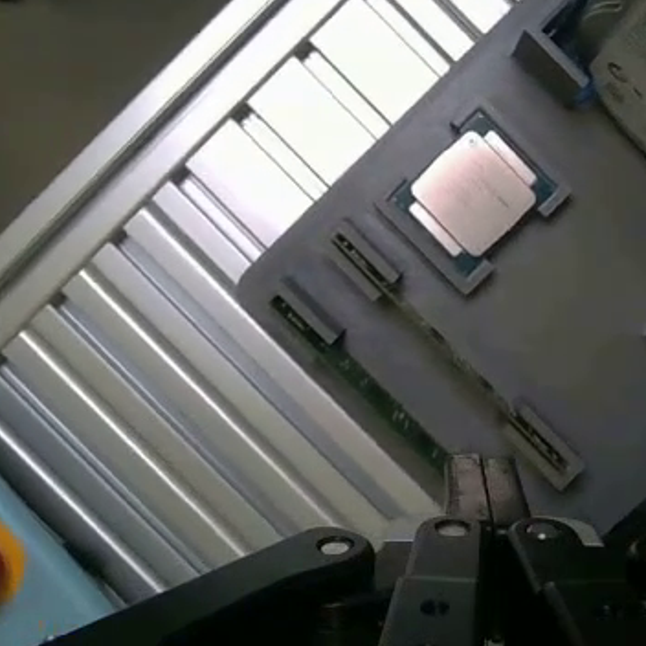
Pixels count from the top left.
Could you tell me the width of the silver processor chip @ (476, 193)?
4.9 centimetres

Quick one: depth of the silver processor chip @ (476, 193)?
30.3 centimetres

